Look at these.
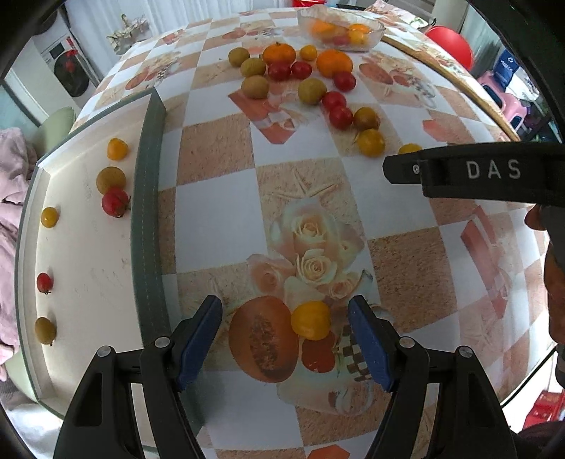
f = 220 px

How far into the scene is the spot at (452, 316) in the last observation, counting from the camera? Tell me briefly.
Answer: Somewhere near 117 mm.
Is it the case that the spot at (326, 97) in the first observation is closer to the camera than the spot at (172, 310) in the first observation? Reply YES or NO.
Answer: NO
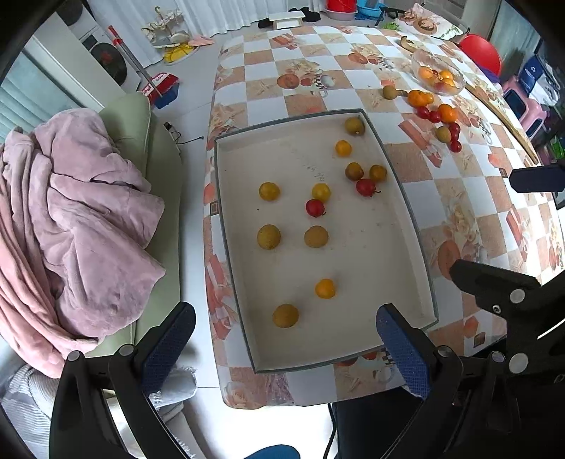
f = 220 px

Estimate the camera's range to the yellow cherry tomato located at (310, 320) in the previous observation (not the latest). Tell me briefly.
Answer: About 106 mm from the camera.
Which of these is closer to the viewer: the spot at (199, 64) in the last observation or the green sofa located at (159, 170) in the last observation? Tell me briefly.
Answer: The green sofa located at (159, 170) in the last observation is nearer the lens.
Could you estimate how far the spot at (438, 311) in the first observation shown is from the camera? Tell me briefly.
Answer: Around 119 mm.
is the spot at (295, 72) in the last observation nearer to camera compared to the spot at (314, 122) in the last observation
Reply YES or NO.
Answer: NO
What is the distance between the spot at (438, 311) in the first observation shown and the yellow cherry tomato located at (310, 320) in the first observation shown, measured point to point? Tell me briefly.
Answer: It comes to 95 mm.
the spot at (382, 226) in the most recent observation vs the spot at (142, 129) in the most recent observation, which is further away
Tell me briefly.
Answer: Probably the spot at (142, 129) in the most recent observation.
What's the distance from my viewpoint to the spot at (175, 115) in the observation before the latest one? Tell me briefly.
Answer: About 173 mm.
